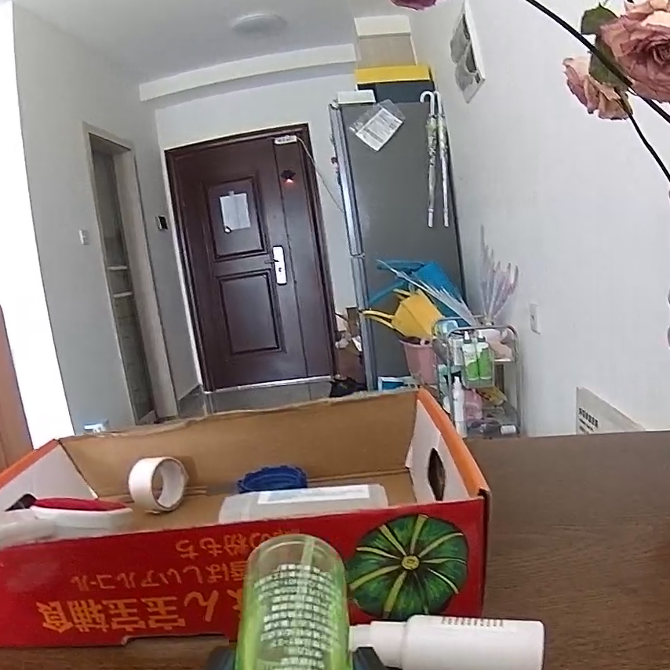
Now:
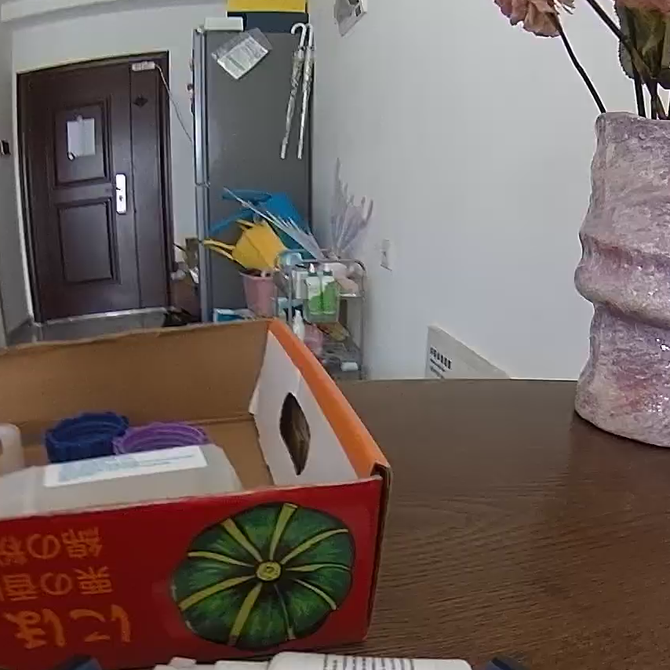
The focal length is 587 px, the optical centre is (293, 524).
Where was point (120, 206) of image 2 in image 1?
[280, 277]
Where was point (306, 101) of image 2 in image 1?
[445, 169]
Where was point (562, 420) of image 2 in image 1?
out of view
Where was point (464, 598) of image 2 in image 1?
[558, 596]
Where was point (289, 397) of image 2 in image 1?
[432, 451]
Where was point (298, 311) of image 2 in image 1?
[457, 377]
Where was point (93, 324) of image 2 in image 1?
[261, 392]
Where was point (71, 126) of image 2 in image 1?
[223, 201]
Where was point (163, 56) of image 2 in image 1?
[303, 129]
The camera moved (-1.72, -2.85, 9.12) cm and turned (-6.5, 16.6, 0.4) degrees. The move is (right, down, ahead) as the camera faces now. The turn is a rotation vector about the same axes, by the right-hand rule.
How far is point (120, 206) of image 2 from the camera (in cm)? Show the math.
In image 1: (280, 277)
Lens distortion: too large to triangulate
Depth ≈ 384.4 cm
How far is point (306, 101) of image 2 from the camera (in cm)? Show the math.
In image 1: (445, 169)
Lens distortion: too large to triangulate
Depth ≈ 225.6 cm
